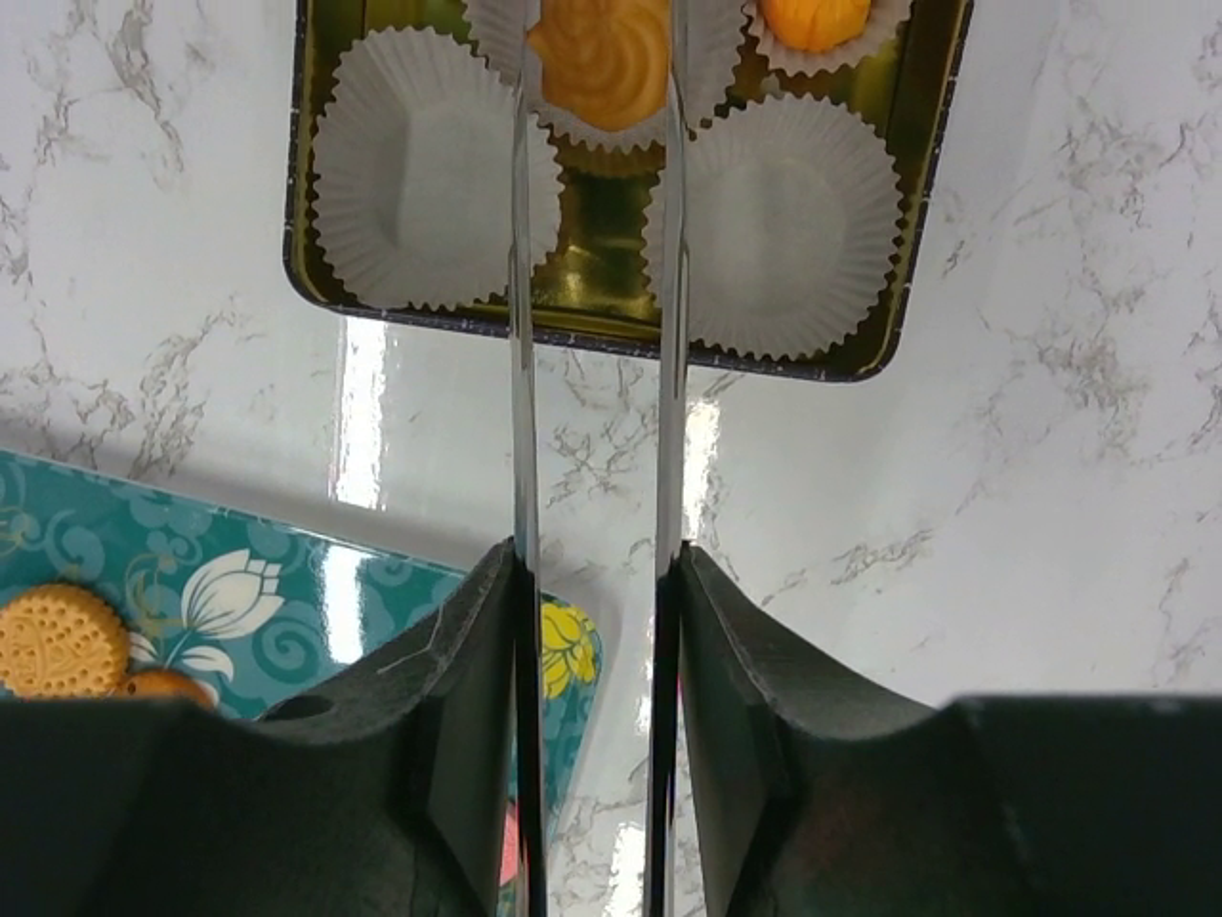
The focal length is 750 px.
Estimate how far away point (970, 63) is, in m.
0.236
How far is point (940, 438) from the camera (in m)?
0.263
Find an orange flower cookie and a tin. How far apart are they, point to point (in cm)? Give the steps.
Orange flower cookie: pixel (598, 58), depth ≈ 20.7 cm
Tin: pixel (913, 249), depth ≈ 20.0 cm
Gap across the image ≈ 10.1 cm
Depth gap = 20.7 - 20.0 = 0.7 cm
Distance = √(gap across the image² + depth gap²) = √(10.1² + 0.7²) = 10.1 cm
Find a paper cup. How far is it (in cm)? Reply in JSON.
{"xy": [722, 86], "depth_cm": 20.8}
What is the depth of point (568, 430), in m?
0.264
